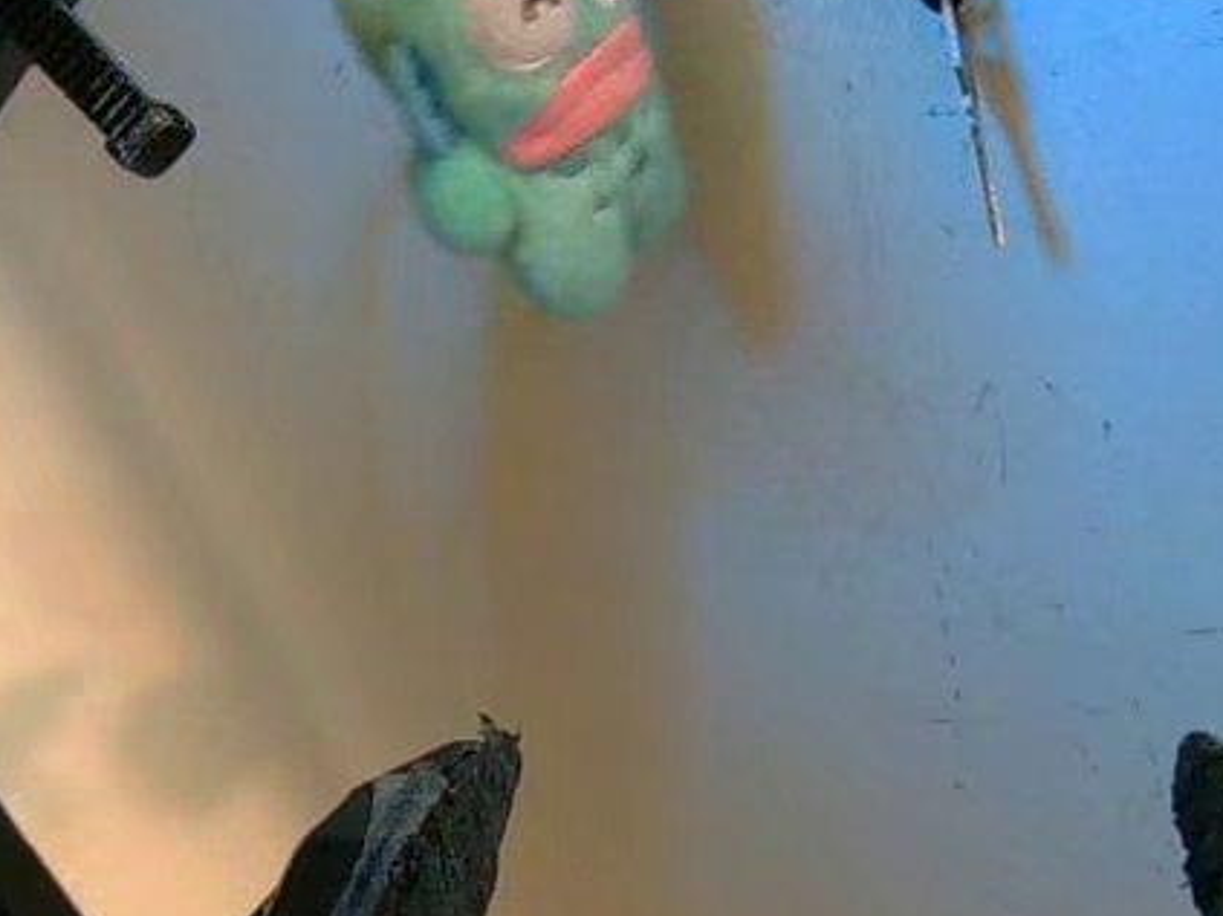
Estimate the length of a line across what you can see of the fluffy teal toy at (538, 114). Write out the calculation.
Actual size ≈ 5.7 cm
Opposite edges: (417, 150), (656, 81)
Size in pixels = √((656 − 417)² + (150 − 81)²) = 249 px
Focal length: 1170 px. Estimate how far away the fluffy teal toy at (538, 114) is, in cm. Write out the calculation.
Depth = focal length × actual size ÷ size in pixels = 1170 × 5.7 ÷ 249 = 26.8 cm
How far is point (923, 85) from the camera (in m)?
0.24
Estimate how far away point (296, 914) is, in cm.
8.1
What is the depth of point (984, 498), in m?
0.27
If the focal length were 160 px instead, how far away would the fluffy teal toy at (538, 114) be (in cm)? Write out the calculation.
Depth = focal length × actual size ÷ size in pixels = 160 × 5.7 ÷ 249 = 3.7 cm
